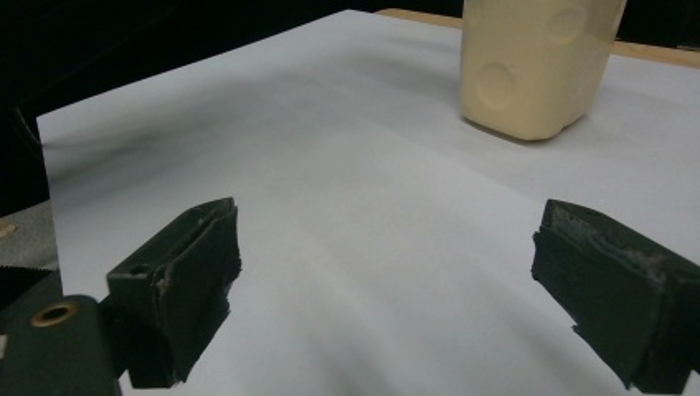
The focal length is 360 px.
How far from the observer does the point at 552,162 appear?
246 mm

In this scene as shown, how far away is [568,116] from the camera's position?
0.837 feet

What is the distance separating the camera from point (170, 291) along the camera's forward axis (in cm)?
6.5

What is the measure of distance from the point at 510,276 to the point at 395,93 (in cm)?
23.4

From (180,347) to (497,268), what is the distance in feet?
0.532

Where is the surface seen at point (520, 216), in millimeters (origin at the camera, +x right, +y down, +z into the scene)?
(102, 12, 212)

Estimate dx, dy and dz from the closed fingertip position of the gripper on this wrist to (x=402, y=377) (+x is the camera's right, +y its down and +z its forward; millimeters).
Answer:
(14, 70, 41)

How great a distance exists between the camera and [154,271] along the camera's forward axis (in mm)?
63

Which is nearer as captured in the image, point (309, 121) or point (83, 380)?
point (83, 380)

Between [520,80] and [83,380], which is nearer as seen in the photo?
[83,380]

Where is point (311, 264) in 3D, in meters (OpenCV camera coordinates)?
(-0.022, 0.039, 0.207)

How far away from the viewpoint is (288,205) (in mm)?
250

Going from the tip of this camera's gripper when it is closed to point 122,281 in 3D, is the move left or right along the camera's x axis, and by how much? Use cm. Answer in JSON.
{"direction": "left", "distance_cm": 4.8}

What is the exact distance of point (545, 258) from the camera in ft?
0.292

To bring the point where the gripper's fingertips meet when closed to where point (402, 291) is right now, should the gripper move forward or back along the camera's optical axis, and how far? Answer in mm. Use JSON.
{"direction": "forward", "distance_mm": 73}

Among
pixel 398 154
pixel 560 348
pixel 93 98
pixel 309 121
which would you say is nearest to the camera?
pixel 560 348

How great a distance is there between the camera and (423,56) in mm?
426

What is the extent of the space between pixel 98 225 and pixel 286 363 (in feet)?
0.640

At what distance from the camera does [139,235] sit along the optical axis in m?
0.249

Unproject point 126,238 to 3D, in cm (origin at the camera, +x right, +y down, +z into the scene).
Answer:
(-15.6, 2.9, 24.9)

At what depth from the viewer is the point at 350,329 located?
173 millimetres

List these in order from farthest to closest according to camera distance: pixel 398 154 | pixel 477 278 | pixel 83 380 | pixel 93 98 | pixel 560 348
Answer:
pixel 93 98 → pixel 398 154 → pixel 477 278 → pixel 560 348 → pixel 83 380

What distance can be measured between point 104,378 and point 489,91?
27.1cm

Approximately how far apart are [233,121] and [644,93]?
37.0cm

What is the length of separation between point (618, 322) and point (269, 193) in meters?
0.225

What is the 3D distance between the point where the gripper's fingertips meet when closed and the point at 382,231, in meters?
0.108

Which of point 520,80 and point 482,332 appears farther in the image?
point 520,80
